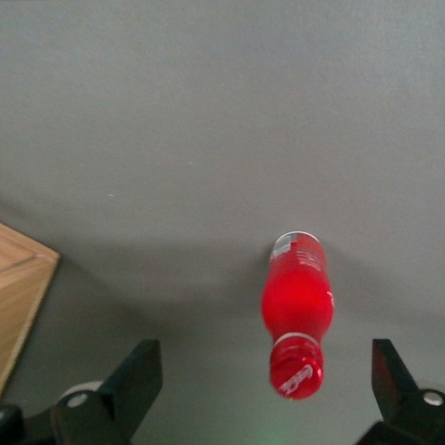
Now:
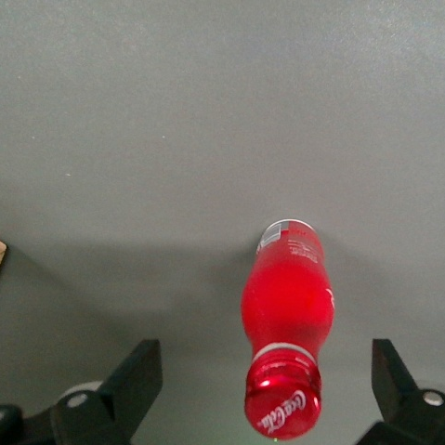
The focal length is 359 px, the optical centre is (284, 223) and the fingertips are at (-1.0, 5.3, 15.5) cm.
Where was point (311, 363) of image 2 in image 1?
[316, 347]
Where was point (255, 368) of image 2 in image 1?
[276, 350]
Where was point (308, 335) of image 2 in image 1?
[314, 327]
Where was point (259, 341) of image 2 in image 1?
[277, 331]
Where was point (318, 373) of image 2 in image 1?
[321, 356]
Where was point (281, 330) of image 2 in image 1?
[293, 323]
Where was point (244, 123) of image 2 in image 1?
[258, 151]
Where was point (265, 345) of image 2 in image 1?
[282, 334]
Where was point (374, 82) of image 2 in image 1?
[367, 116]
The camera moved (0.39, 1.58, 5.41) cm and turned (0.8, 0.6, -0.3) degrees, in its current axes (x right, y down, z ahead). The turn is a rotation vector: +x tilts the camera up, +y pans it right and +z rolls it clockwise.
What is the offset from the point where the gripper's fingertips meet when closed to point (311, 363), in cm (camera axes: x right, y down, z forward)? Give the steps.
Same point in image 1: (316, 347)
Lens distortion: small
Corrected for the turn = (316, 347) rotated by (-0.8, -0.6, 0.3) degrees = (312, 353)
Disparity in y = 353 - 363 = -10 px
Pixels from centre = 353 - 223 = 130 px
Depth = (focal length × move down - pixels from centre × move ahead) / disparity = (359 × 1.58 - 130 × 5.41) / (-10) = (567.22 - 703.3) / (-10) = -136.08 / (-10) = 13.6 cm
Right of the camera = (x - centre x) × depth / focal length = (311 - 284) × 13.6 / 359 = 1.0 cm
Down from the camera = (y - centre y) × depth / focal length = (363 - 223) × 13.6 / 359 = 5.3 cm
Offset = (right, down, depth) - fingertips = (1.0, 5.3, 13.6) - (-1.0, 5.3, 15.5) = (2.0, 0.0, -1.9) cm
Between the fingers? maybe
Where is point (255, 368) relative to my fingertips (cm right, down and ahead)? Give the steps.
Same point in image 1: (276, 350)
Lens distortion: small, but the shift is too small to rely on once the turn is undone
Estimated depth ≈ 13.8 cm
Right of the camera = (x - centre x) × depth / focal length = (255 - 284) × 13.8 / 359 = -1.1 cm
Down from the camera = (y - centre y) × depth / focal length = (368 - 223) × 13.8 / 359 = 5.6 cm
Offset = (right, down, depth) - fingertips = (-1.1, 5.6, 13.8) - (-1.0, 5.3, 15.5) = (-0.1, 0.3, -1.7) cm
Between the fingers? yes
